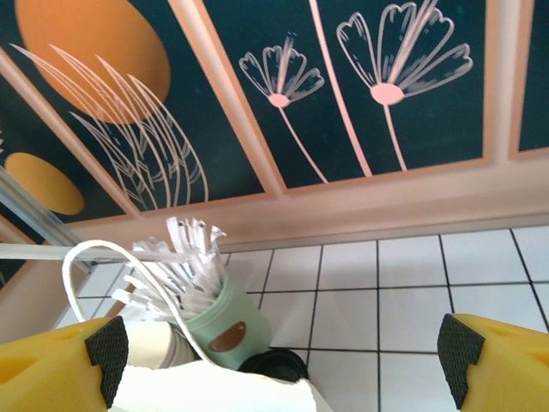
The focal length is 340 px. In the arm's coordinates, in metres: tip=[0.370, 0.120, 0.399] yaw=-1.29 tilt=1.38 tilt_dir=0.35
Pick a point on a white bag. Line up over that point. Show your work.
White bag: at (215, 390)
Where the gripper would land: below the picture
Gap right in the picture ~ -0.093 m
Gap up in the picture ~ 0.052 m
Picture right, in the arm's axes = (cos(yaw), sin(yaw)) = (cos(-1.29), sin(-1.29)) = (0.277, -0.961)
Picture up, in the arm's axes = (-sin(yaw), cos(yaw)) = (0.961, 0.277)
Move = gap right * picture right + gap up * picture up = -0.093 * (0.277, -0.961) + 0.052 * (0.961, 0.277) = (0.024, 0.104) m
New position = tip + move = (0.370, 0.120) + (0.024, 0.104) = (0.394, 0.224) m
Length of the move = sqrt(0.024**2 + 0.104**2) = 0.107 m
Lined up to begin with (within 0.02 m)? 0.107 >= 0.02, so no
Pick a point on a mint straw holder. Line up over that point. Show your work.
Mint straw holder: at (227, 326)
Where the gripper would land: below the picture
Gap right in the picture ~ -0.172 m
Gap up in the picture ~ 0.207 m
Picture right, in the arm's axes = (cos(yaw), sin(yaw)) = (cos(-1.29), sin(-1.29)) = (0.277, -0.961)
Picture up, in the arm's axes = (-sin(yaw), cos(yaw)) = (0.961, 0.277)
Move = gap right * picture right + gap up * picture up = -0.172 * (0.277, -0.961) + 0.207 * (0.961, 0.277) = (0.151, 0.223) m
New position = tip + move = (0.370, 0.120) + (0.151, 0.223) = (0.521, 0.343) m
Length of the move = sqrt(0.151**2 + 0.223**2) = 0.269 m
Lined up to begin with (within 0.02 m)? 0.269 >= 0.02, so no
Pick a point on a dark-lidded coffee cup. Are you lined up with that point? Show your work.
Dark-lidded coffee cup: at (274, 365)
Where the gripper would land: below the picture
Gap right in the picture ~ -0.137 m
Gap up in the picture ~ 0.187 m
Picture right, in the arm's axes = (cos(yaw), sin(yaw)) = (cos(-1.29), sin(-1.29)) = (0.277, -0.961)
Picture up, in the arm's axes = (-sin(yaw), cos(yaw)) = (0.961, 0.277)
Move = gap right * picture right + gap up * picture up = -0.137 * (0.277, -0.961) + 0.187 * (0.961, 0.277) = (0.142, 0.183) m
New position = tip + move = (0.370, 0.120) + (0.142, 0.183) = (0.512, 0.303) m
Length of the move = sqrt(0.142**2 + 0.183**2) = 0.232 m
Lined up (within 0.02 m)? 0.232 >= 0.02, so no
